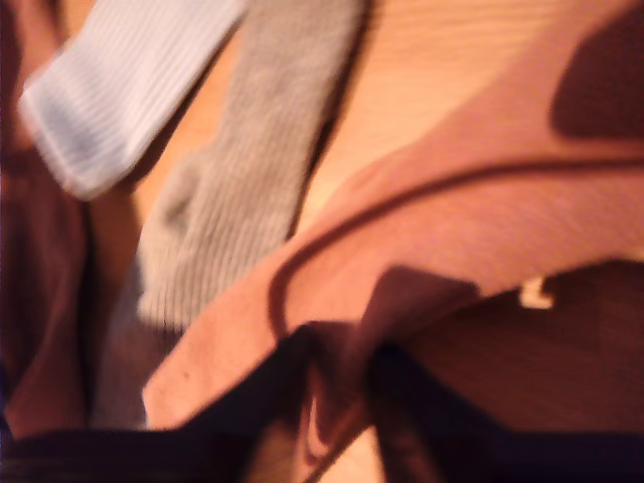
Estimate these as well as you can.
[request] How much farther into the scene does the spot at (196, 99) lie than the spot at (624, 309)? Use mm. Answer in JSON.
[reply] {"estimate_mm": 62}
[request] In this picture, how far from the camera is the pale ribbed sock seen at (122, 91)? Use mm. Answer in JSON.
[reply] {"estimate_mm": 182}
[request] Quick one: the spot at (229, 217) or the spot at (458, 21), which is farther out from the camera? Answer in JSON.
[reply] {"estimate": "spot at (229, 217)"}
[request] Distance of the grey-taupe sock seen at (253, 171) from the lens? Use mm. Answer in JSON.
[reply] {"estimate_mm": 164}
